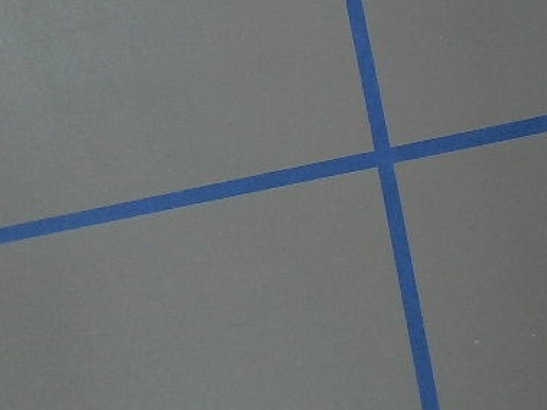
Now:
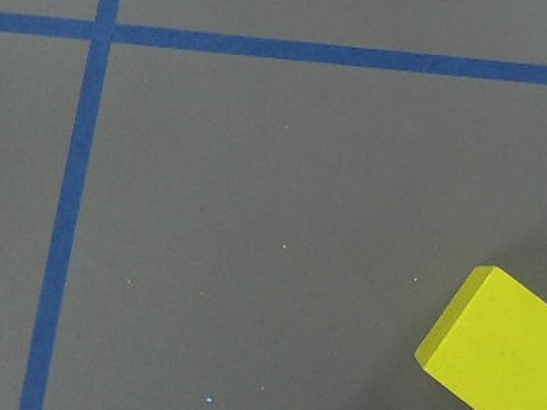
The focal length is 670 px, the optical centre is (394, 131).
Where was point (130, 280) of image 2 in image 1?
[476, 339]
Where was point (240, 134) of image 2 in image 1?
[518, 206]
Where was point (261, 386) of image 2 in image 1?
out of view
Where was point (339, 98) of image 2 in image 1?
out of view
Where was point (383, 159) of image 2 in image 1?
out of view
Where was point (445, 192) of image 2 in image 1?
out of view
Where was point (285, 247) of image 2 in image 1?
out of view
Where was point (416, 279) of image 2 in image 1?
out of view
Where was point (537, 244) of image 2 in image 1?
out of view
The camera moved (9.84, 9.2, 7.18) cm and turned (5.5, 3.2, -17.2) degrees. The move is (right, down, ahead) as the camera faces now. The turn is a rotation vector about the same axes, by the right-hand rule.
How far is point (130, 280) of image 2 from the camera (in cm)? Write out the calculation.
Match in image 1: (476, 339)
Lens distortion: small
Without the rotation = (476, 339) rotated by (-5.5, -3.2, 17.2) degrees = (364, 420)
Disparity in x = 364 - 130 = 234 px
Pixels from centre = 364 - 394 = -30 px
Depth = (focal length * move right - pixels from centre * move ahead) / disparity = (670 * 9.84 - (-30) * 7.18) / 234 = (6592.8 - (-215.4)) / 234 = 6808.2 / 234 = 29.1 cm
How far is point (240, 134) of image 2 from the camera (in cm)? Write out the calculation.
Match in image 1: (518, 206)
Lens distortion: small
Without the rotation = (518, 206) rotated by (-5.5, -3.2, 17.2) degrees = (444, 299)
Disparity in x = 444 - 240 = 204 px
Pixels from centre = 444 - 394 = 50 px
Depth = (focal length * move right - pixels from centre * move ahead) / disparity = (670 * 9.84 - 50 * 7.18) / 204 = (6592.8 - 359) / 204 = 6233.8 / 204 = 30.6 cm
